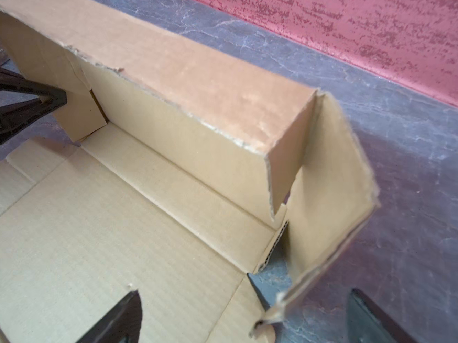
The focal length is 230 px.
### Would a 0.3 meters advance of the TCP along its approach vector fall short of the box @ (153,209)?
No.

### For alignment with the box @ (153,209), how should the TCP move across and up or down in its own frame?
0.094 meters left; 0.063 meters down.

